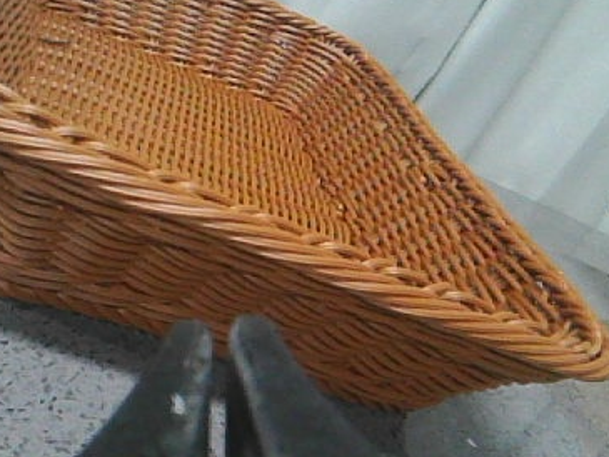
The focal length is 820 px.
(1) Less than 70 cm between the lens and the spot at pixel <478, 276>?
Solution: yes
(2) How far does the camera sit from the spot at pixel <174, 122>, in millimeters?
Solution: Looks like 412 mm.
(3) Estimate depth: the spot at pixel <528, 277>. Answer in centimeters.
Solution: 32.8 cm.
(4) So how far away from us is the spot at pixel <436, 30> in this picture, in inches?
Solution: Close to 25.9 in.
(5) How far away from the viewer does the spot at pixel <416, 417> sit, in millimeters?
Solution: 319 mm.
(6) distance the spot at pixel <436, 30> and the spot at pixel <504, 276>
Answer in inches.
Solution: About 14.5 in.
